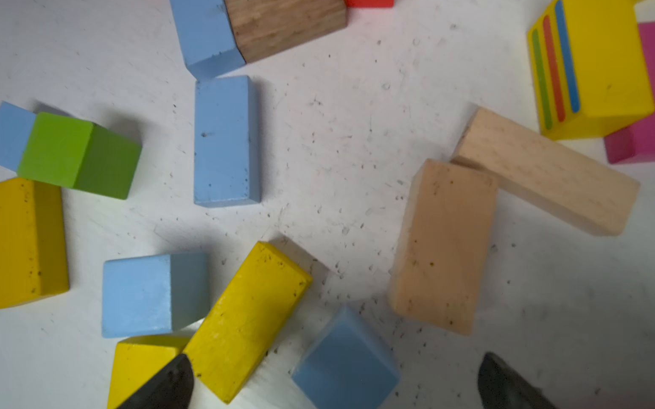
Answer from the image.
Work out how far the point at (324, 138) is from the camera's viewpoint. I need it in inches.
roughly 6.0 inches

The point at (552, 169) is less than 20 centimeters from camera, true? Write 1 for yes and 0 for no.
1

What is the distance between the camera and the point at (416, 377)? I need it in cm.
roughly 13.1 centimeters

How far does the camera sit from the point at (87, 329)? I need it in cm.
roughly 15.0 centimeters

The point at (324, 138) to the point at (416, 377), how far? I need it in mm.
roughly 118 millimeters

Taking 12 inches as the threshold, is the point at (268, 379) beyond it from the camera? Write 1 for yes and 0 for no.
0

